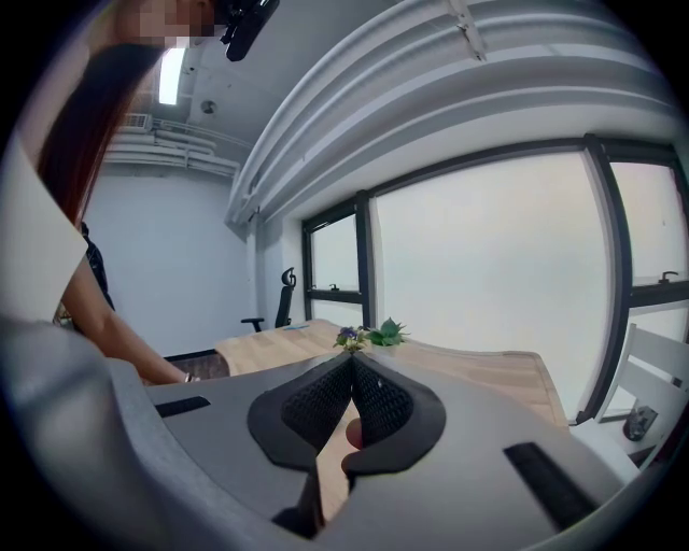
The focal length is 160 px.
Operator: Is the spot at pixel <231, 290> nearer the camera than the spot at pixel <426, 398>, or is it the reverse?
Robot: The nearer one is the spot at pixel <426, 398>.
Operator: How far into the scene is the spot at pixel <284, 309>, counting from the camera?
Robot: I'd say 1.42 meters.
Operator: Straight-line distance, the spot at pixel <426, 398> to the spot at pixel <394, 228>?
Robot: approx 1.24 meters
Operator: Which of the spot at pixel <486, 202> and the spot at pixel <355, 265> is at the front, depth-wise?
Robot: The spot at pixel <486, 202> is closer.
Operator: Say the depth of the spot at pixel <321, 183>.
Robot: Roughly 1.24 meters.
